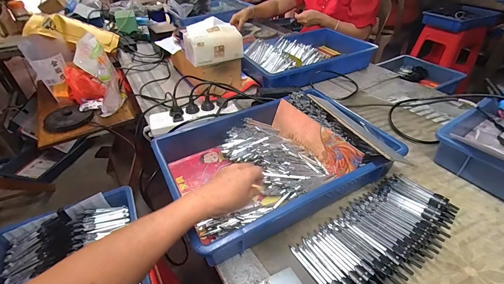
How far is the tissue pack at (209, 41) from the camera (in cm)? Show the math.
Opposite edges: (183, 41), (242, 41)
True size ≈ 17.4 cm
Size in the image = 242 - 183 = 59 px
Focal length ≈ 260 px
Depth = focal length · true size / size in the image = 260 · 17.4 / 59 = 76.7 cm
